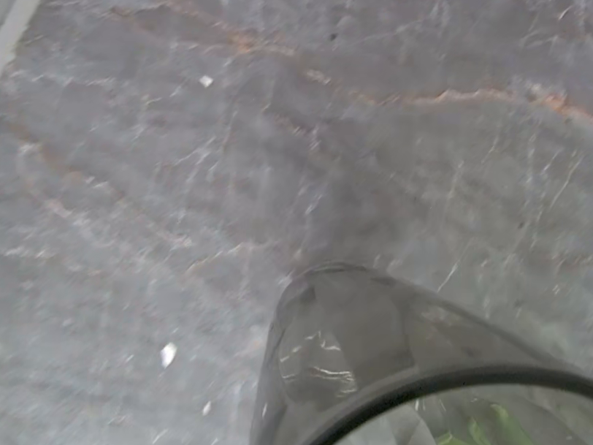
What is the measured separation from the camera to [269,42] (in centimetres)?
25.9

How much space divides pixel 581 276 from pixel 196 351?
0.203 m

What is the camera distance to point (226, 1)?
0.258m

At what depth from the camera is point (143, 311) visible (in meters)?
0.254

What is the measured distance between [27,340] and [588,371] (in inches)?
11.71

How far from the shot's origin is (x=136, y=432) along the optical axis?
0.252m

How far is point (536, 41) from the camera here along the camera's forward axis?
0.266 metres

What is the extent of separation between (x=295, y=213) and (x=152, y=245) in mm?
77

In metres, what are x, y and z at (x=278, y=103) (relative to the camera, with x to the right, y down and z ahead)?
(-0.011, -0.057, 0.259)

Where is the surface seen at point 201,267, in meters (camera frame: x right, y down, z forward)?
(-0.051, 0.022, 0.256)

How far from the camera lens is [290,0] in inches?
10.23

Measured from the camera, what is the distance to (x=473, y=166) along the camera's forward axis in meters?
0.264

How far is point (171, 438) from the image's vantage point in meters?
0.254

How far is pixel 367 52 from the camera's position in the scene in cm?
26.2

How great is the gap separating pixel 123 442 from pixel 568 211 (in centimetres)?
26.0

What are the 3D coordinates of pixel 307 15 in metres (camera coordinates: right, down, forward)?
(0.004, -0.097, 0.260)

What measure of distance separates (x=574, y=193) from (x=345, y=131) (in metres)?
0.120

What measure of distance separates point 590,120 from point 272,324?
18.8 cm
